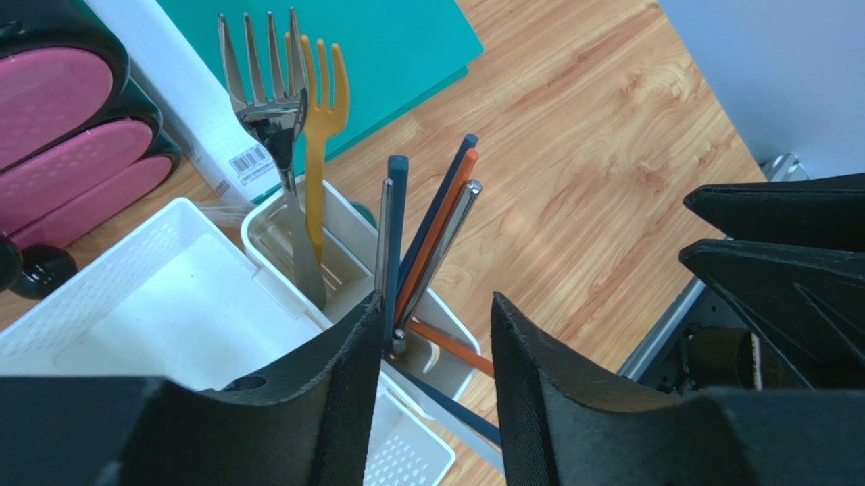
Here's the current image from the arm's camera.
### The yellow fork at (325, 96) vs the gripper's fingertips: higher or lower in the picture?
Higher.

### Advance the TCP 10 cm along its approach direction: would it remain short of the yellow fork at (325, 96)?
No.

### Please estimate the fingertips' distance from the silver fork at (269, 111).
9.2 cm.

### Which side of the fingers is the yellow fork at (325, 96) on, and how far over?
Left by 4.3 cm.

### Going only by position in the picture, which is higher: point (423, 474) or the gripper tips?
The gripper tips.

